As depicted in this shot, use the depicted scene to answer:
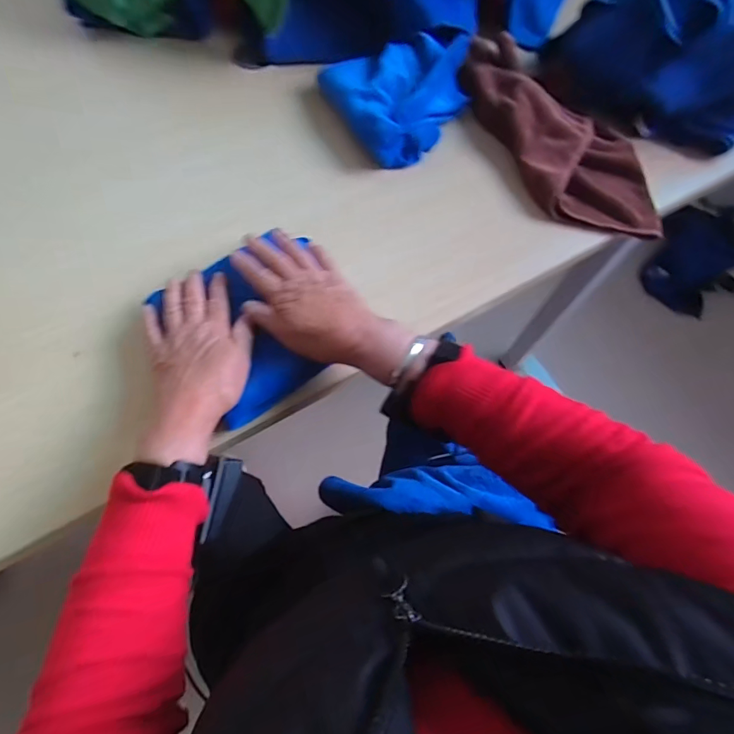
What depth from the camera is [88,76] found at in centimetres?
66.7

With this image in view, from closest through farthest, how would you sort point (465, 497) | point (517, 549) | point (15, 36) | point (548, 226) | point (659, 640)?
point (659, 640) → point (517, 549) → point (465, 497) → point (548, 226) → point (15, 36)

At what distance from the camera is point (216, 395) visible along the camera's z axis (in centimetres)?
35.4

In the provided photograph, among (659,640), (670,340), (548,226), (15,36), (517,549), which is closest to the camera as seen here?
(659,640)

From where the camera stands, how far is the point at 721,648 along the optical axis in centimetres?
14.9

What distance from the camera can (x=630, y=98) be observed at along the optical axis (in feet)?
1.935

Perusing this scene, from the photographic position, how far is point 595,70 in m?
0.613

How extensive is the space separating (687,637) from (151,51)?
3.046 ft

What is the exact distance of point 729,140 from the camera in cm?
57.6

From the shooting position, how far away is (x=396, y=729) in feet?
0.500

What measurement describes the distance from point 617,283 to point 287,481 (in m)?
1.130

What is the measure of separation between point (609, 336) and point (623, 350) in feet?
0.189

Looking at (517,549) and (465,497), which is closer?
(517,549)

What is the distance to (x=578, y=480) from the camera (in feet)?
0.933

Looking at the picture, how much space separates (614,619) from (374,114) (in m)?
0.557

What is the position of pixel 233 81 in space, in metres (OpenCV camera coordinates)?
(-0.221, -0.471, 0.704)

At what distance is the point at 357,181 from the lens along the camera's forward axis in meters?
0.635

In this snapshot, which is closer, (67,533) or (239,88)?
(67,533)

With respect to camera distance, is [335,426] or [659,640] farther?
[335,426]

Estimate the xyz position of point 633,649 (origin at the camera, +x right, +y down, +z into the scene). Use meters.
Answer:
(0.097, 0.103, 0.155)

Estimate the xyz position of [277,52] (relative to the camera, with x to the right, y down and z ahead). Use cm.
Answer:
(-13.0, -45.8, 62.2)

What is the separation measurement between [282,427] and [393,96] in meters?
0.535

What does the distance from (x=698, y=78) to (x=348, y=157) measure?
0.456 meters
